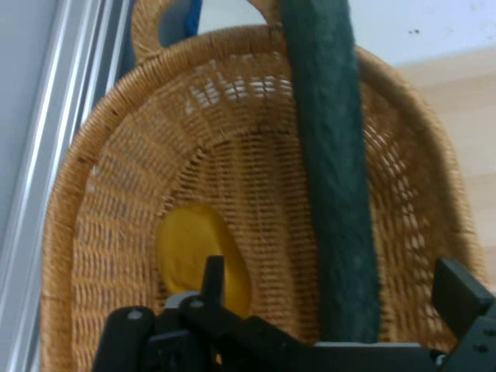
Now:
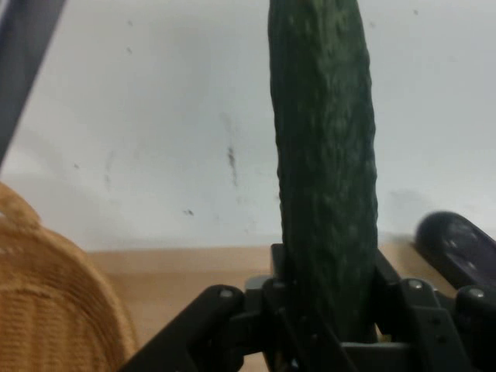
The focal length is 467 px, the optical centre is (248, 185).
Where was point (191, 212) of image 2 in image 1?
[417, 31]
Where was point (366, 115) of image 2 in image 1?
moved
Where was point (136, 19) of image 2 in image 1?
out of view
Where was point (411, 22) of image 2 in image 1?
out of view
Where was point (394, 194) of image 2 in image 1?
out of view
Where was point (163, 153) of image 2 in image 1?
out of view
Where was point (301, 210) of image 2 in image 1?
moved
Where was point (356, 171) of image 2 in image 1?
moved
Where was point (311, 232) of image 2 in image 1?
moved
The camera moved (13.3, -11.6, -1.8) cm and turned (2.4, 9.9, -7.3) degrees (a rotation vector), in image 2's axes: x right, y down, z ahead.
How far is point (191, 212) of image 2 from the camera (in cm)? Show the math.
Same point in image 1: (417, 31)
Lens distortion: small
Corrected for the turn = (417, 31) rotated by (-2.4, -9.9, 7.3) degrees = (345, 75)
Disparity in x = 345 - 191 = 154 px
Pixels from centre = 345 - 248 = 97 px
Depth = (focal length × move right - pixels from centre × move ahead) / disparity = (467 × 13.3 - 97 × (-1.8)) / 154 = (6211.1 - (-174.6)) / 154 = 6385.7 / 154 = 41.5 cm
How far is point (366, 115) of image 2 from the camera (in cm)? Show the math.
Same point in image 1: it moved, so can't triangulate
Depth ≈ 13.8 cm
